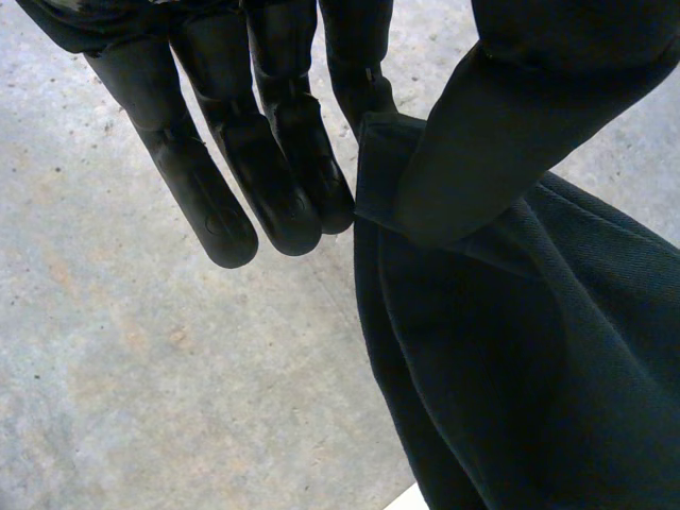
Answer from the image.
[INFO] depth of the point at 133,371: 24.9 in
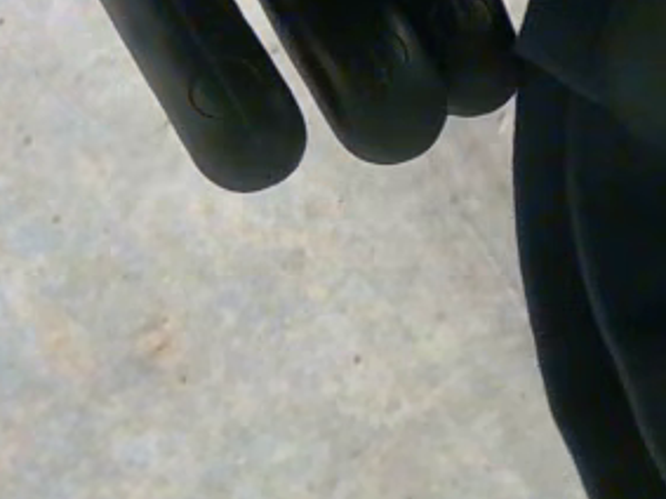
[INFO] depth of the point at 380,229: 27.6 in
